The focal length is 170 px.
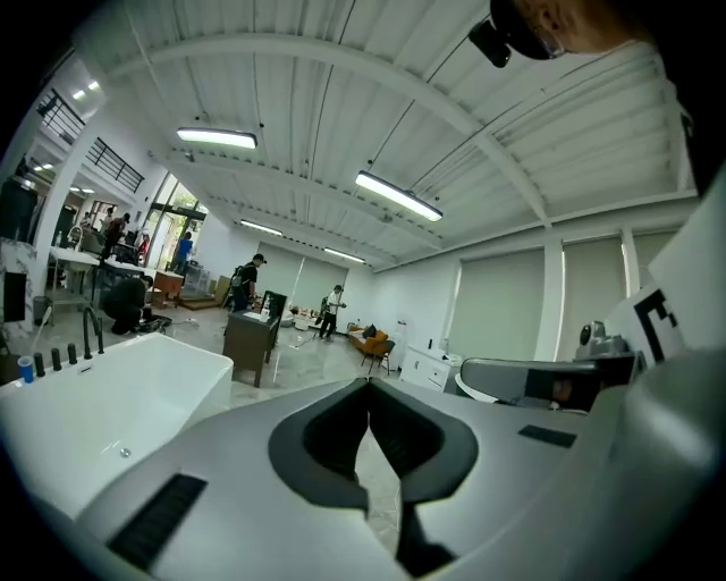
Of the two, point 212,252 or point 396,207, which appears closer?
point 396,207

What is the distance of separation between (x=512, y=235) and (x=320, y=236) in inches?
157.15

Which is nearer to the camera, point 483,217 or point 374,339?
point 483,217

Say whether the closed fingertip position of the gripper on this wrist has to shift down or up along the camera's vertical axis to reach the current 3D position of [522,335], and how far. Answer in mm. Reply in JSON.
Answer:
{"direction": "down", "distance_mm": 505}

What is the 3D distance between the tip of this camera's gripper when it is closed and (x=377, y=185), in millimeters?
2055

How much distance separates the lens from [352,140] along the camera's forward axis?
4.942 ft

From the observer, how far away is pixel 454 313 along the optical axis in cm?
288.2

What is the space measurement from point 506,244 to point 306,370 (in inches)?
142.65

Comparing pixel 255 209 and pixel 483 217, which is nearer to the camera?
pixel 483 217

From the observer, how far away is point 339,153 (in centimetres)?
173.5

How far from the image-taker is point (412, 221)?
285.5cm

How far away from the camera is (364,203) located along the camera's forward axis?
259.5 cm

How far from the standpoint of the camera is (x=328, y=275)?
16.231 feet

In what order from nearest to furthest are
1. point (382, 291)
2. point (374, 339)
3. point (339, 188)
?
point (339, 188) → point (374, 339) → point (382, 291)

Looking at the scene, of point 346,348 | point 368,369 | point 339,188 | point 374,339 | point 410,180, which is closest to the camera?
point 410,180

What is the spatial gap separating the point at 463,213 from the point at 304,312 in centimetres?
448.2

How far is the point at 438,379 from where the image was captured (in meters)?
2.08

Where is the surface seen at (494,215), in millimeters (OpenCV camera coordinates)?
(1796, -1097, 1973)

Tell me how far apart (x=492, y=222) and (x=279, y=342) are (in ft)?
14.65

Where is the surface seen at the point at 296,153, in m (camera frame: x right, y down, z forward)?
(-0.922, -1.837, 1.808)

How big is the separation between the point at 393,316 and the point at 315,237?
9.293 ft

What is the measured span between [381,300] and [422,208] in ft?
11.62

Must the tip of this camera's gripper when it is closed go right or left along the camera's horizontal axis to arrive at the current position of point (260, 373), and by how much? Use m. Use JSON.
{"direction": "left", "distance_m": 1.152}

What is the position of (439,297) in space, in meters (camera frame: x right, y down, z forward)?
(1.415, 0.102, 3.175)

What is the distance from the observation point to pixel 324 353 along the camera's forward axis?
3557 millimetres

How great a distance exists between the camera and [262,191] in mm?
2813

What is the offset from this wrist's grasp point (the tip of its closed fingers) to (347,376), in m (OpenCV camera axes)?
(-0.320, 1.333, 2.559)
